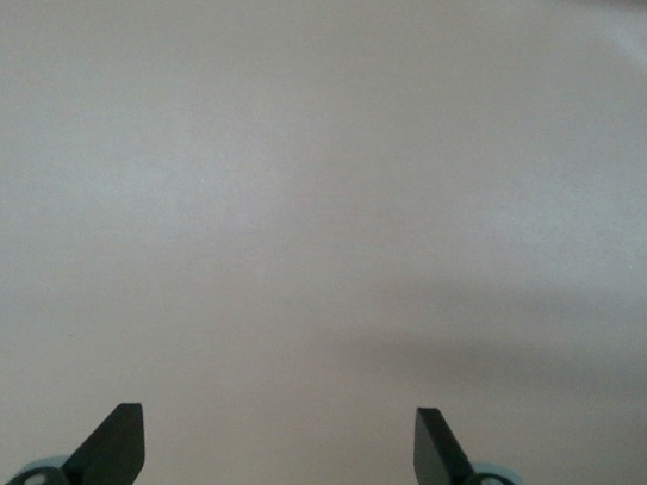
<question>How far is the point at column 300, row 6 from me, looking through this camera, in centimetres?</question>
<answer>The depth is 58.9 cm.</answer>
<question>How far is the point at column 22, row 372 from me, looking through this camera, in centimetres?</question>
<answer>The depth is 59.2 cm.</answer>
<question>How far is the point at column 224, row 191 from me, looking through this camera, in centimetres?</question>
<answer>The depth is 59.4 cm.</answer>
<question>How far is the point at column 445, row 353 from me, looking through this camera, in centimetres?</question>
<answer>The depth is 60.1 cm.</answer>
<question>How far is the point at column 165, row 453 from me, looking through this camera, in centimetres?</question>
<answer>The depth is 59.7 cm.</answer>
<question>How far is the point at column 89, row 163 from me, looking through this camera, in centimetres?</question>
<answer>The depth is 59.0 cm.</answer>
